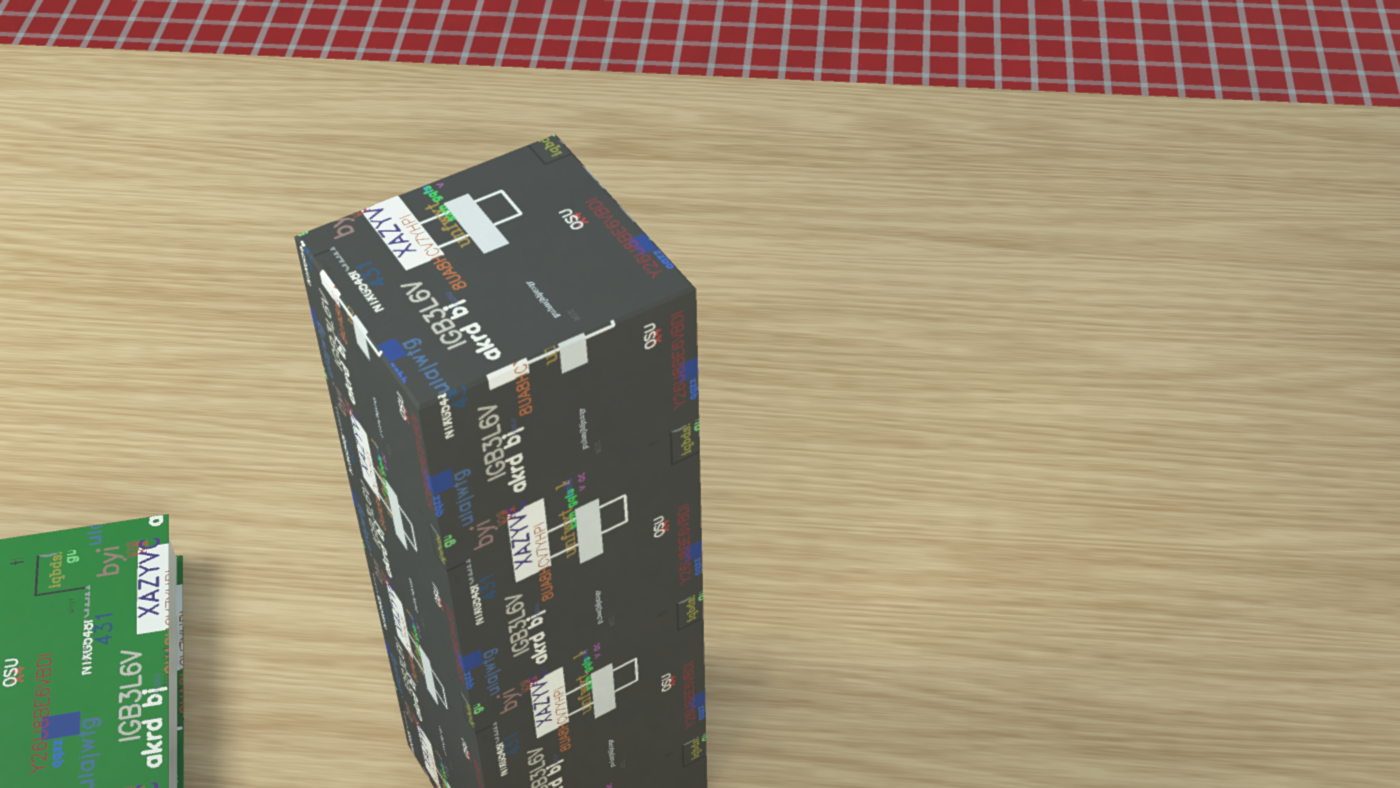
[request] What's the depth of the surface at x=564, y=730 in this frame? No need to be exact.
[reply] Roughly 54 cm.
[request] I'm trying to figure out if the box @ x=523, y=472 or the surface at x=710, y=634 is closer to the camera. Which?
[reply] The box @ x=523, y=472.
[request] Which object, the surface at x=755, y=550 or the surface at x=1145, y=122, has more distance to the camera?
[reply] The surface at x=1145, y=122.
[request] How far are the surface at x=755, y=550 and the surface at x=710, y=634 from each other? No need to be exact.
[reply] Roughly 4 cm.
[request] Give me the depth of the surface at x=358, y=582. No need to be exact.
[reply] Roughly 68 cm.
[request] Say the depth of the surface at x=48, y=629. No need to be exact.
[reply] Roughly 64 cm.
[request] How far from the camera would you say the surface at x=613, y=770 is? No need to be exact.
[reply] Roughly 57 cm.
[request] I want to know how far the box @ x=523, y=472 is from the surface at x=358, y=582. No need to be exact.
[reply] Roughly 23 cm.
